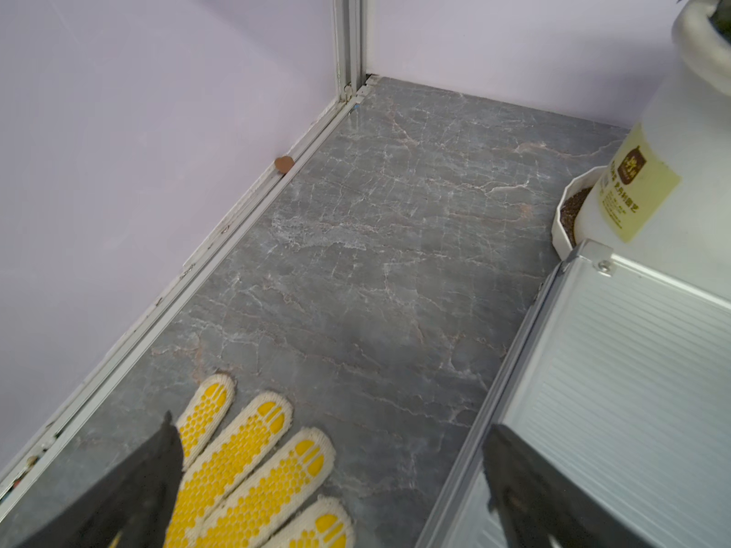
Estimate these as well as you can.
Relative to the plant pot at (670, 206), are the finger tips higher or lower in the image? Lower.
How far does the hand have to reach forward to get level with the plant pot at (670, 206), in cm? 10.6 cm.
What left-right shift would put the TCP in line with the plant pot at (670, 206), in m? 0.194 m right.
